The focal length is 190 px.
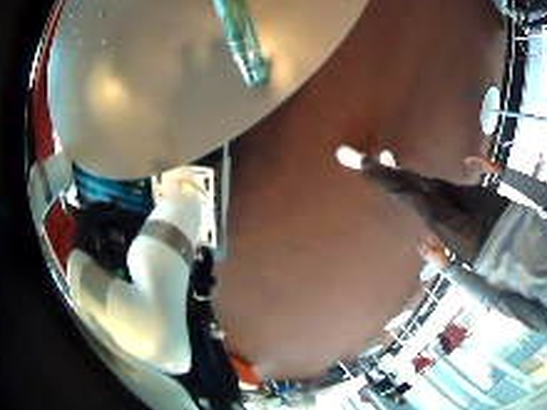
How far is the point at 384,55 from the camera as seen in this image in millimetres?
757

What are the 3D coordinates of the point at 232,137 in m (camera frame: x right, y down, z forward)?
(-0.066, -0.095, 0.284)

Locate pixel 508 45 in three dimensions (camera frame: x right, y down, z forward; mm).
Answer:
(2691, -1785, 364)

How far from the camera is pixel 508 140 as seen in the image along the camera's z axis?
921 millimetres

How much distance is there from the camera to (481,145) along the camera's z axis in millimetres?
1153

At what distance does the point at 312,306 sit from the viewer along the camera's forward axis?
1.909 metres

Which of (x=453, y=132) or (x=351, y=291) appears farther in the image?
(x=351, y=291)

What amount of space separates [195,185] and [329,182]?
976 millimetres

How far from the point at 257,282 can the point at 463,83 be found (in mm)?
2544

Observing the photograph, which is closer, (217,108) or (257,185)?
(217,108)

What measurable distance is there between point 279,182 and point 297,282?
36.92 inches

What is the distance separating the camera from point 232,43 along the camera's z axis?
0.197 meters

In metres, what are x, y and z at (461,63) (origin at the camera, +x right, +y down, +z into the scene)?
(1.519, -1.154, 0.687)

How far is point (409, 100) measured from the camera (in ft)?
2.995

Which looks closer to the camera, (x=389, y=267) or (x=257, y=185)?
(x=257, y=185)

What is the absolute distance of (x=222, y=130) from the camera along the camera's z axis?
278mm

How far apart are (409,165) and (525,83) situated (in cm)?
210.6

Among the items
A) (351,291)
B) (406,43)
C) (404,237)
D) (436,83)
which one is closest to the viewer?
(406,43)

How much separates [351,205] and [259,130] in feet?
2.727

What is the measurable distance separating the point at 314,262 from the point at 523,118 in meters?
2.871

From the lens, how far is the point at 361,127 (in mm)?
1020

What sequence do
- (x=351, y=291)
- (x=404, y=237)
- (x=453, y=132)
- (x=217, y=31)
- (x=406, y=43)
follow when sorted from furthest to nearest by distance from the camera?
1. (x=351, y=291)
2. (x=404, y=237)
3. (x=453, y=132)
4. (x=406, y=43)
5. (x=217, y=31)

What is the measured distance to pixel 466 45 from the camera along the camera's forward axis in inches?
22.88
